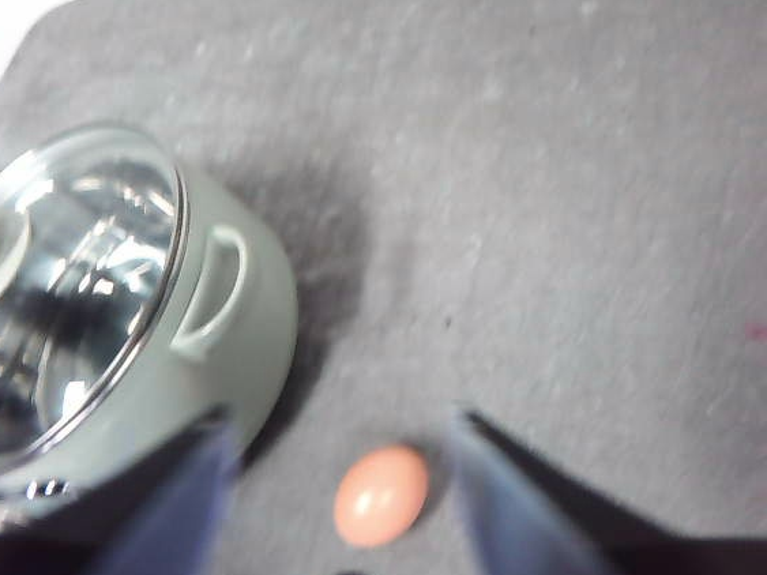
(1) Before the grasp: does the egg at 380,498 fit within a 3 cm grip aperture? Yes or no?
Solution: No
